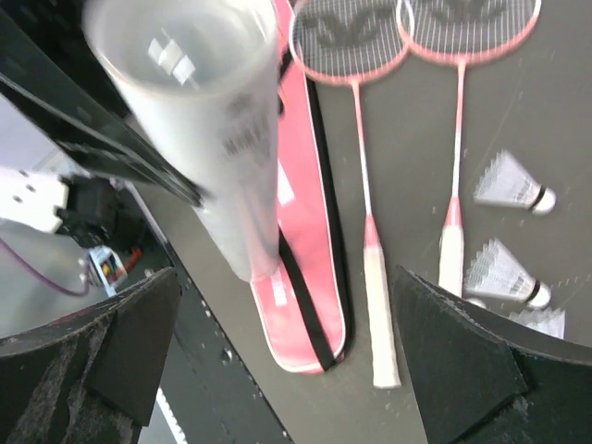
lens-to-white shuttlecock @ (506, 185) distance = 0.401 metres
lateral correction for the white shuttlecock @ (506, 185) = Right
